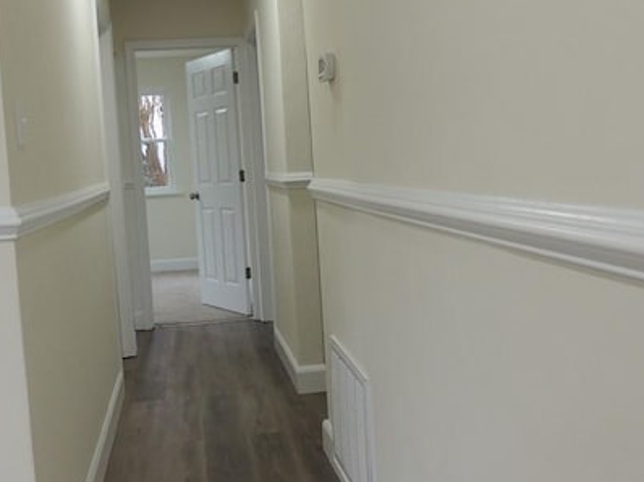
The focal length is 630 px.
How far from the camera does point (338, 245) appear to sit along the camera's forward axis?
209cm

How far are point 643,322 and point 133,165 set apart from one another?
3876 millimetres

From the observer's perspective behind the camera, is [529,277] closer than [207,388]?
Yes

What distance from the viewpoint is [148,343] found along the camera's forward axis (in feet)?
13.6

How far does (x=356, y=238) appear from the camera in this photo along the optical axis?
1.87 m

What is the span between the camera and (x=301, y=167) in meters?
3.12

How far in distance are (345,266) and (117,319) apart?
176 cm

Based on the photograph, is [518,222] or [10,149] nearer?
[518,222]

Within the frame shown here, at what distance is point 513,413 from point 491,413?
0.27 ft

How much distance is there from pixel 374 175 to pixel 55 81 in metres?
1.09

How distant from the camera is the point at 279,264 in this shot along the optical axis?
3.61 metres

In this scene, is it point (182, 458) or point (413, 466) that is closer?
point (413, 466)

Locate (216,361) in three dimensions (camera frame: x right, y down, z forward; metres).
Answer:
(-0.63, 0.71, 3.72)

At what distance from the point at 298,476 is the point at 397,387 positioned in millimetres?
940

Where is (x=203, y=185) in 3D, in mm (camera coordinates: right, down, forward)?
(-962, -451, 4959)

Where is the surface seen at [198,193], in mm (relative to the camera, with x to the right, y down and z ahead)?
(-1013, -390, 5017)

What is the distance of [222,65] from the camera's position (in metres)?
4.47

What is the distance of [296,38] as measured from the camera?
119 inches

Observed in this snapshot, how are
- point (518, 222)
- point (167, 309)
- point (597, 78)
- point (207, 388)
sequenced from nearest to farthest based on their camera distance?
1. point (597, 78)
2. point (518, 222)
3. point (207, 388)
4. point (167, 309)

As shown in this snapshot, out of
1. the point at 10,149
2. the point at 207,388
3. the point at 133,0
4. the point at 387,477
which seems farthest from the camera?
the point at 133,0

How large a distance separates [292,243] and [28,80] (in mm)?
1796

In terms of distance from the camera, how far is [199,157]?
4.95m

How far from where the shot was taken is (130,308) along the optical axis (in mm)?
3843
